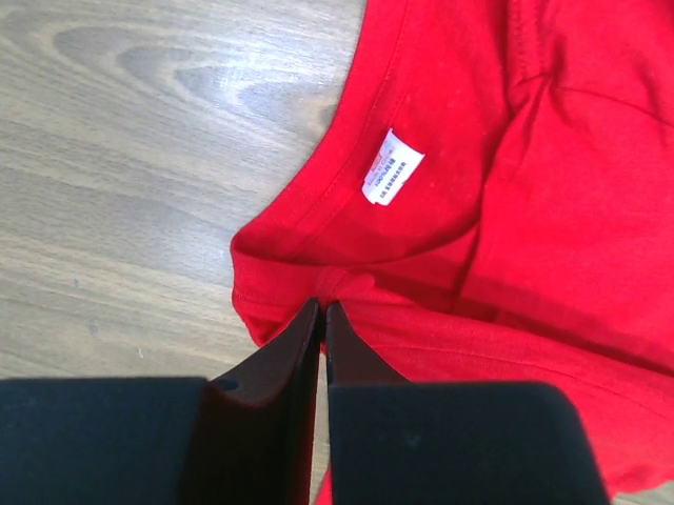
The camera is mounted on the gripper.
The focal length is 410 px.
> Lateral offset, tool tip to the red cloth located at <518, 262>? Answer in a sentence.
It comes to 9.4 cm right.
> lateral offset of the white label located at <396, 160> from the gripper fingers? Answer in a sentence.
My estimate is 3.0 cm right.
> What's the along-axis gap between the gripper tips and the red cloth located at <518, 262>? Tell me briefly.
Approximately 4.6 cm.
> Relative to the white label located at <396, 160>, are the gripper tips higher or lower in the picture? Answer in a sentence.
The gripper tips are lower in the picture.
